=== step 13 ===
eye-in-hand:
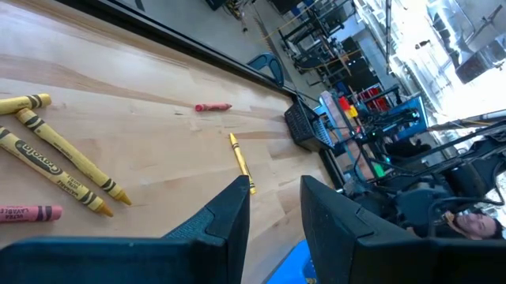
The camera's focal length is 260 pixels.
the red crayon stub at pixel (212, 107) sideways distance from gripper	left 7.1 centimeters
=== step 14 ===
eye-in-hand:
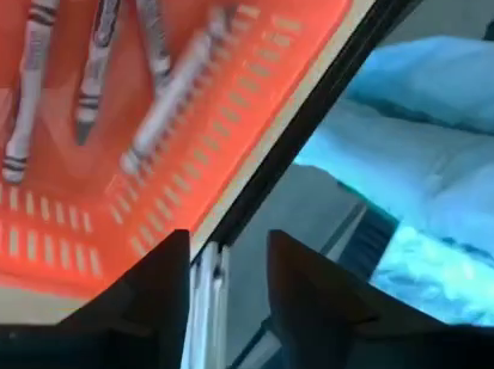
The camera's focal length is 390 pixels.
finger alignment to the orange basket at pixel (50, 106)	left 7.4 centimeters / up 2.9 centimeters
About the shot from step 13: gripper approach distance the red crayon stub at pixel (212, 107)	26.7 centimeters
